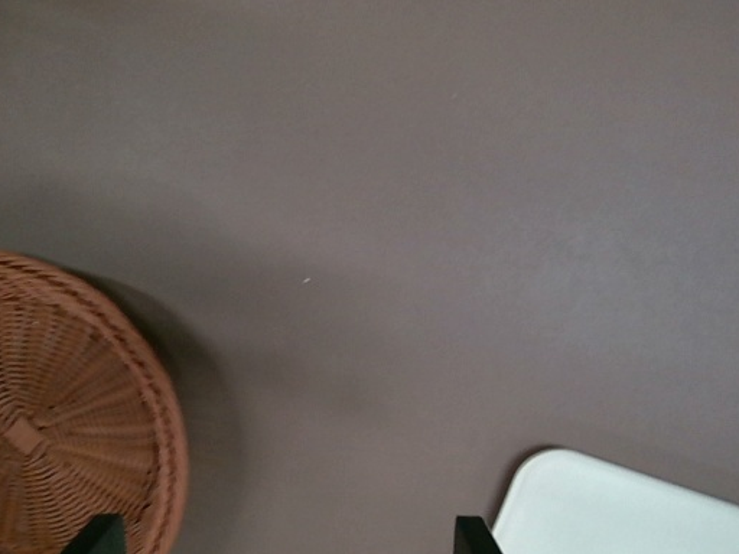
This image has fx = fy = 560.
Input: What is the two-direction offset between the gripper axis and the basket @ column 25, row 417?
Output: Left 23.3 cm; down 5.4 cm.
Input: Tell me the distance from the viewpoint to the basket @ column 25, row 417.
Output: 44.2 cm.
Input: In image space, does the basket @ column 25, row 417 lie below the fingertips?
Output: No.
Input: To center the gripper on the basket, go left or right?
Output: Left.
